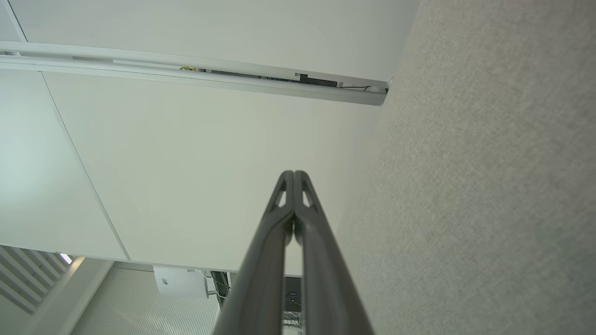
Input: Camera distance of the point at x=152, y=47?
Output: The camera is 61.5 cm from the point at x=152, y=47.
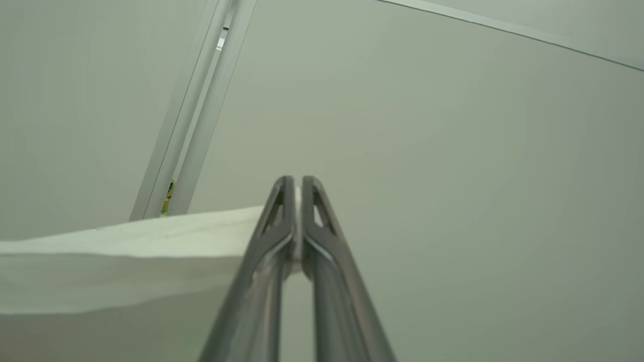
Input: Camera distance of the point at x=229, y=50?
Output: The camera is 52.3 cm from the point at x=229, y=50.
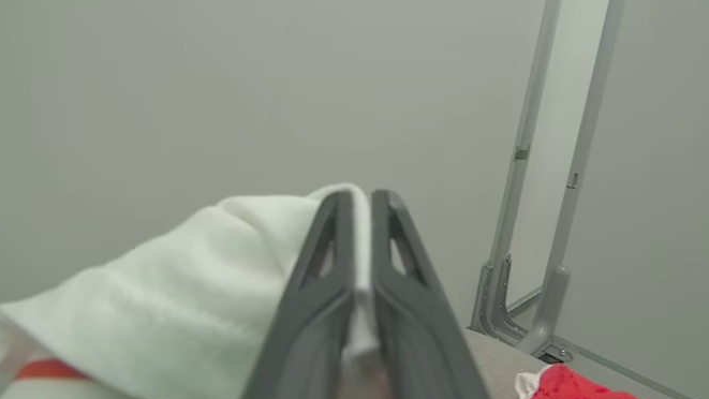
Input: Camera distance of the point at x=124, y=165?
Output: The camera is 56.7 cm from the point at x=124, y=165.
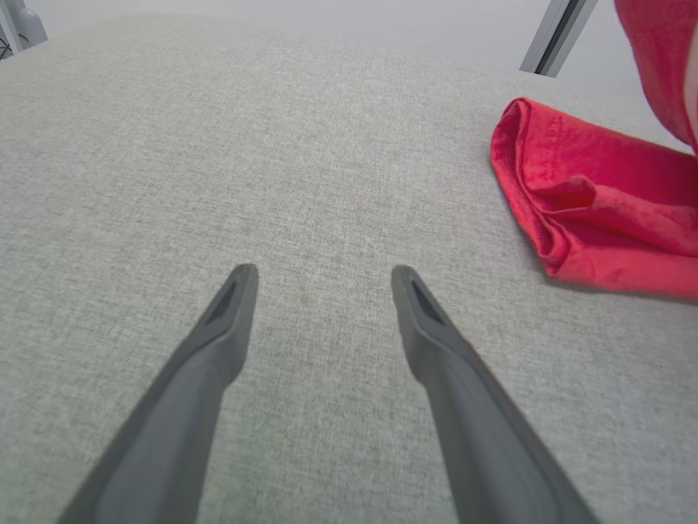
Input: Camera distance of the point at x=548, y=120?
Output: The camera is 19.0 cm from the point at x=548, y=120.
